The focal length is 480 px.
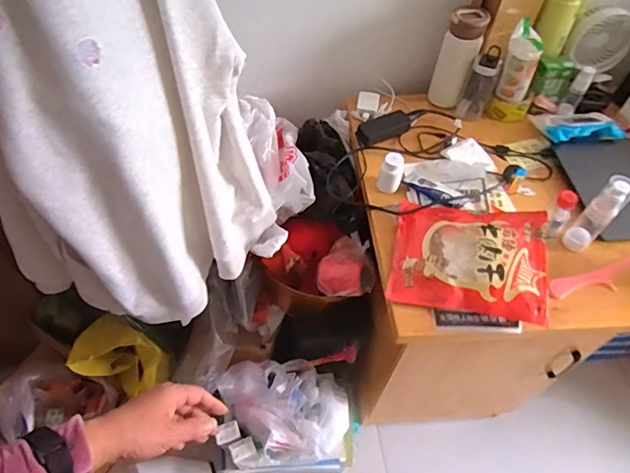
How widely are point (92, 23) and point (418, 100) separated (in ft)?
2.69

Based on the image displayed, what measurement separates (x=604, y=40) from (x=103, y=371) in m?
1.39

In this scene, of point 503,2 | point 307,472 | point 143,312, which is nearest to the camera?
point 143,312

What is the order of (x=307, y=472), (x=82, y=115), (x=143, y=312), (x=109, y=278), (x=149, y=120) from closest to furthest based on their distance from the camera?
(x=82, y=115)
(x=149, y=120)
(x=109, y=278)
(x=143, y=312)
(x=307, y=472)

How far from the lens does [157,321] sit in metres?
0.85

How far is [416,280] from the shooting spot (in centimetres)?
80.7

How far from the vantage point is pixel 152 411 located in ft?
1.51

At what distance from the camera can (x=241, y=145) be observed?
2.694ft

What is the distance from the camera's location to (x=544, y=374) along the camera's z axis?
1.14 metres

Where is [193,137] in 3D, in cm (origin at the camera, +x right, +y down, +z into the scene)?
(-17.4, -14.2, 66.9)

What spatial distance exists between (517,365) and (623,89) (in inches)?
26.24

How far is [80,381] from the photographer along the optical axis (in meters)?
1.28

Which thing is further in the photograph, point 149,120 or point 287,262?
point 287,262

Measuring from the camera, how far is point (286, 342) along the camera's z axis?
1202 millimetres

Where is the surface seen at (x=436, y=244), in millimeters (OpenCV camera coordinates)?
(209, 13, 845)

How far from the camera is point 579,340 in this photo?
997mm

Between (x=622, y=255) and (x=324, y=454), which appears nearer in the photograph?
(x=622, y=255)

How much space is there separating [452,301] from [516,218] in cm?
20.9

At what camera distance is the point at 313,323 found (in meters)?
1.20

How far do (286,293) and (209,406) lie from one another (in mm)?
599

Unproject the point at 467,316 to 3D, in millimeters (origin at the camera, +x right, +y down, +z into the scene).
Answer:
(242, 128, 782)

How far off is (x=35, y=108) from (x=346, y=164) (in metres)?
0.65

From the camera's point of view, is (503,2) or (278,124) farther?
(278,124)
